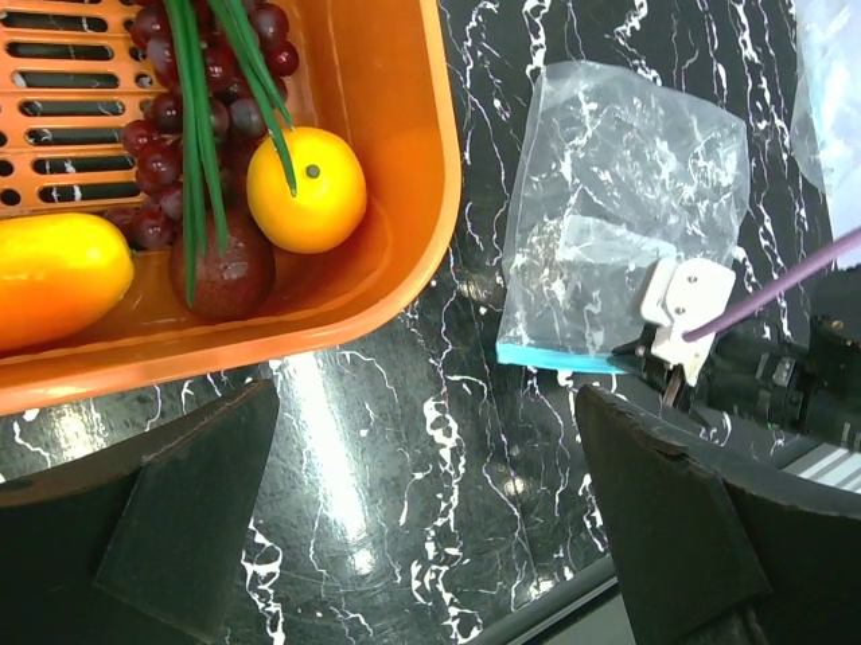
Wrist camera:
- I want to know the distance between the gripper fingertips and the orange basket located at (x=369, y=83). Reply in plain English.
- Close to 20.2 cm.
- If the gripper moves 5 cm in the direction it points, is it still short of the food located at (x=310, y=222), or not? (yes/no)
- yes
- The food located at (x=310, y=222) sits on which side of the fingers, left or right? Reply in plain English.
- Hmm, left.
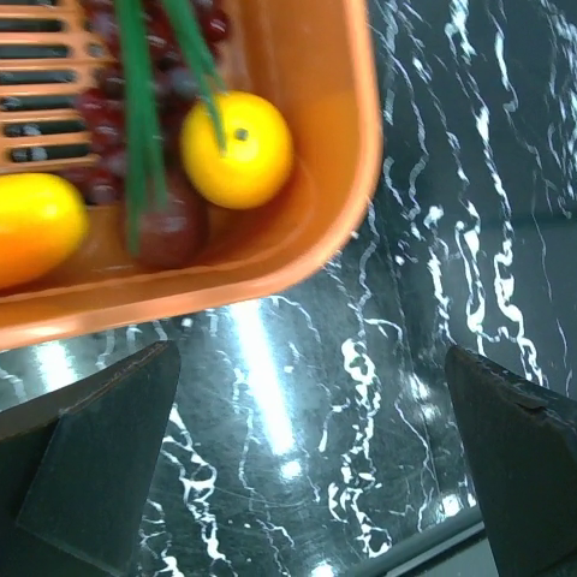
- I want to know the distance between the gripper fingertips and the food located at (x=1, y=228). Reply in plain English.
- Close to 19.9 cm.
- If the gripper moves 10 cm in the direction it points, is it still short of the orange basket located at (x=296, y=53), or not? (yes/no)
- yes
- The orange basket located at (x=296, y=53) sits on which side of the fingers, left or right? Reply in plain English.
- Hmm, left.
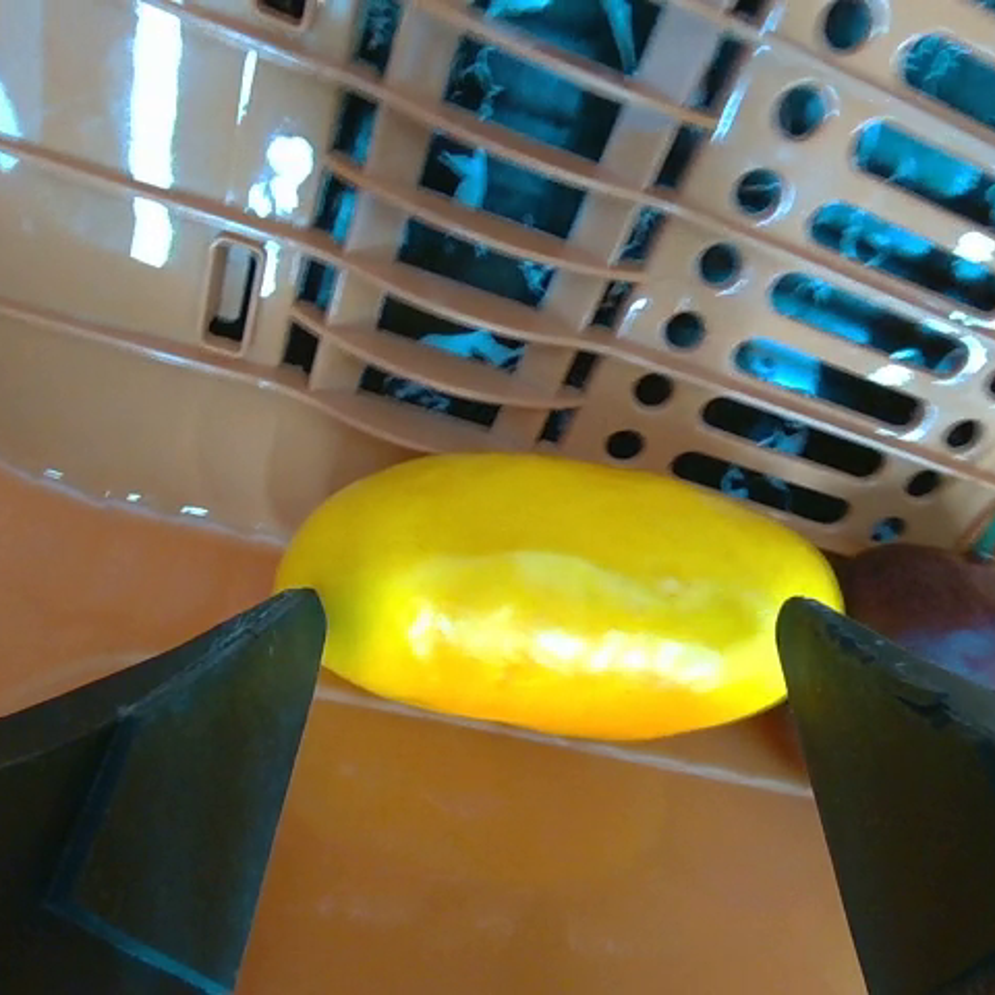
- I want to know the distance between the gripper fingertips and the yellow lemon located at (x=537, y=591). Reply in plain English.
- Close to 0.5 cm.
